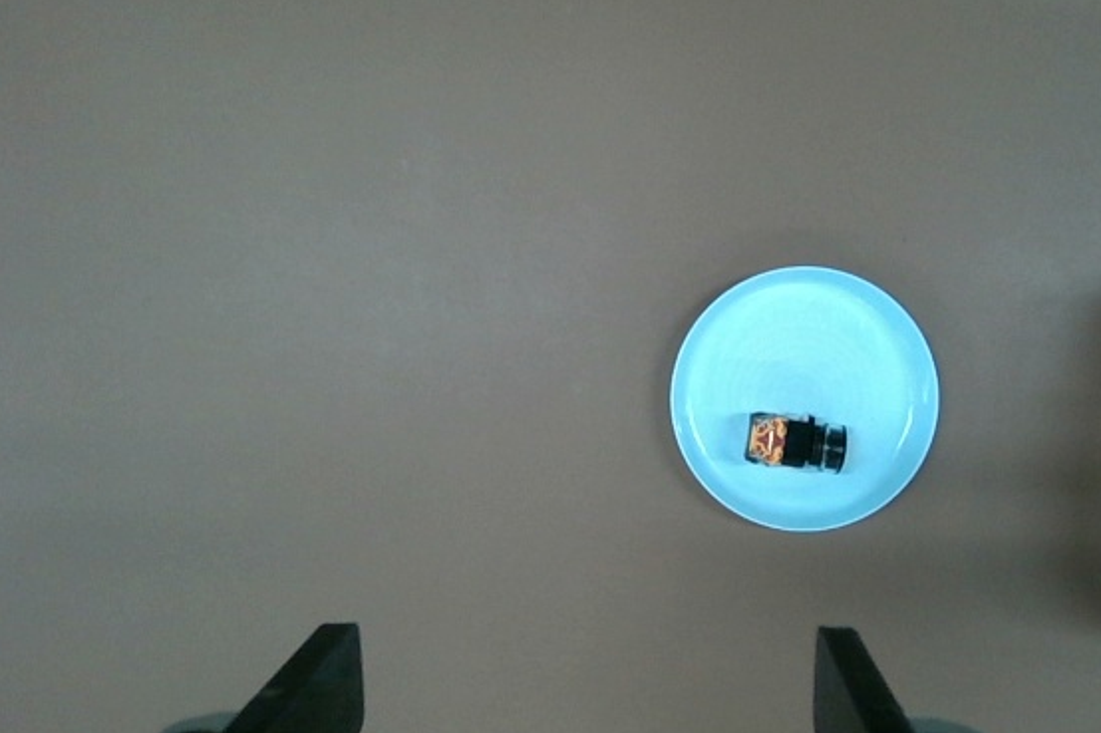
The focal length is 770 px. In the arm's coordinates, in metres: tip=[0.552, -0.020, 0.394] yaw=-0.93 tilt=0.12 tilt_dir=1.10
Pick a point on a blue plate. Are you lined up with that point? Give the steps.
Blue plate: pixel (803, 340)
Going straight down, the gripper lands at: (653, 473)
Offset right in the picture: about 0.109 m
Offset up in the picture: about 0.094 m
Picture right, in the arm's axes = (cos(yaw), sin(yaw)) = (cos(-0.93), sin(-0.93)) = (0.598, -0.802)
Picture up, in the arm's axes = (-sin(yaw), cos(yaw)) = (0.802, 0.598)
Move = offset right * picture right + offset up * picture up = 0.109 * (0.598, -0.802) + 0.094 * (0.802, 0.598) = (0.141, -0.031) m
New position = tip + move = (0.552, -0.020) + (0.141, -0.031) = (0.693, -0.051) m
Distance to move = sqrt(0.141^2 + (-0.031)^2) = 0.144 m
Lined up (within 0.02 m)? 0.144 >= 0.02, so no
